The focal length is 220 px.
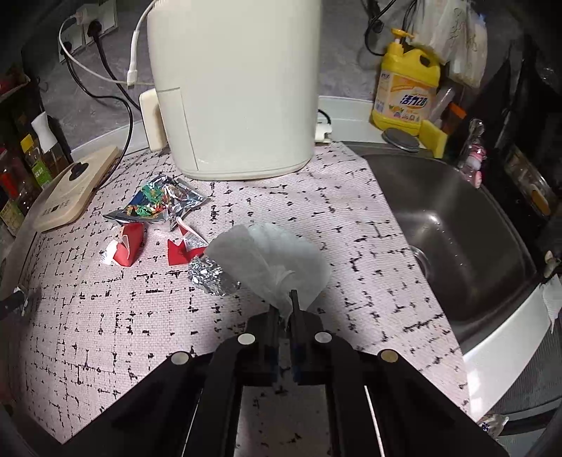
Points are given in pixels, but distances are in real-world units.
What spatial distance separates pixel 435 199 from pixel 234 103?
460 mm

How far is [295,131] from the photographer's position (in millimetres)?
225

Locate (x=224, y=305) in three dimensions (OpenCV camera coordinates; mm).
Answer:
(-48, 55, 175)

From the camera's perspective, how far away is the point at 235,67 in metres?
0.149

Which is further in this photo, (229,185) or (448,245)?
(448,245)

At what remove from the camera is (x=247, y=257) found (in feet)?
0.454

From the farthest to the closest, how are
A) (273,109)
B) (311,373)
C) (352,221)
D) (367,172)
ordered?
(367,172) → (352,221) → (273,109) → (311,373)

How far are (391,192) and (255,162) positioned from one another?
0.992 ft

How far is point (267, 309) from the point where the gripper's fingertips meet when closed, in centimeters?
5.1

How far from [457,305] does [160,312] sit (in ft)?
1.599

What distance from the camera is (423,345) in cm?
14.2

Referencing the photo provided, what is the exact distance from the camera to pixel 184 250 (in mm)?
196

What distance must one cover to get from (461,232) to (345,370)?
1.627ft

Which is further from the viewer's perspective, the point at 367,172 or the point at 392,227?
the point at 367,172

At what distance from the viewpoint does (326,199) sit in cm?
24.4

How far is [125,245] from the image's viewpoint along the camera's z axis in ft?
0.592

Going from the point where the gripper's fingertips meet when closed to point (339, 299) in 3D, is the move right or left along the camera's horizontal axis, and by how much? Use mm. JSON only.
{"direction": "right", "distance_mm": 50}

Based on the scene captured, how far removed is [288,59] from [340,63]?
11.42 inches

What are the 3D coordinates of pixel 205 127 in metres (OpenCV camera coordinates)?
(-0.081, -0.122, 0.199)

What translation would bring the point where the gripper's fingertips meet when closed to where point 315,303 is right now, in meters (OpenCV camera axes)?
(0.028, 0.017, 0.048)

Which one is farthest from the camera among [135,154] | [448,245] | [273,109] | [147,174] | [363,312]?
[448,245]

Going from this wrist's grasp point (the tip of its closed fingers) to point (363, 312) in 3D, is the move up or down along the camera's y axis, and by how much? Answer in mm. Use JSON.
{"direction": "down", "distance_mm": 24}

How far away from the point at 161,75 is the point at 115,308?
0.812 ft

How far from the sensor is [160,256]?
204mm

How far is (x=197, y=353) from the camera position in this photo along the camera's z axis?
0.149 meters

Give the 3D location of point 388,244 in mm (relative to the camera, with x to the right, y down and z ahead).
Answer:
(116, 4, 212)

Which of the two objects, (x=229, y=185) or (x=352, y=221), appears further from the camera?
(x=229, y=185)
